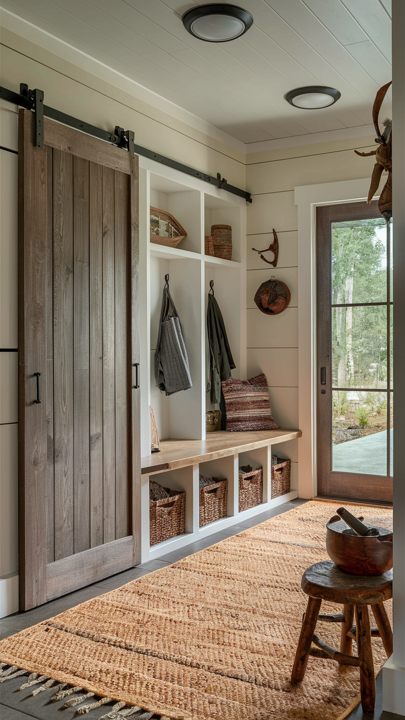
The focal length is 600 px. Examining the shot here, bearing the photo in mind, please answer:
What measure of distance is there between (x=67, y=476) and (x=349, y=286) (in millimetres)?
2794

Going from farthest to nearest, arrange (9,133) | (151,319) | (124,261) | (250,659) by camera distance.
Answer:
(151,319), (124,261), (9,133), (250,659)

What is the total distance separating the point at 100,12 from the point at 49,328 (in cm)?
152

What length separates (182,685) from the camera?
2.04 meters

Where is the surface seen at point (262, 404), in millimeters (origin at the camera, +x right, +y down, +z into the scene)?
(492, 359, 4848)

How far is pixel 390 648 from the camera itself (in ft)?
6.60

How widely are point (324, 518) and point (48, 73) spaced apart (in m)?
3.25

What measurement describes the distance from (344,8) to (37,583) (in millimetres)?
3046

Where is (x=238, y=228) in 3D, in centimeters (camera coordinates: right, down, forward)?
(30, -110, 500)

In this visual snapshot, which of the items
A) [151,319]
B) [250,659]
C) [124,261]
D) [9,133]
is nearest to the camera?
[250,659]

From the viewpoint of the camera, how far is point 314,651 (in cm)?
201

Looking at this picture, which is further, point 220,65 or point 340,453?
point 340,453

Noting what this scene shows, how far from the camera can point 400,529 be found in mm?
1903

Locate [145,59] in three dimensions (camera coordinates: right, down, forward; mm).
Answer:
(-319, -1678, 3324)

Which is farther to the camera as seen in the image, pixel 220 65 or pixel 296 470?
pixel 296 470

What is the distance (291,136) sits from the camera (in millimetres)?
4762

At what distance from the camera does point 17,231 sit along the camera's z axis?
269 cm

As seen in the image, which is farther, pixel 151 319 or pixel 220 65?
pixel 151 319

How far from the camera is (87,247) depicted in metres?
3.04

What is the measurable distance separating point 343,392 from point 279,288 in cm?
99

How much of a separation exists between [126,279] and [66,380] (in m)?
0.73

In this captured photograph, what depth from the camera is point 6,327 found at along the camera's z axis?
2.65 meters

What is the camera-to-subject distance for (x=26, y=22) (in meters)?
2.86
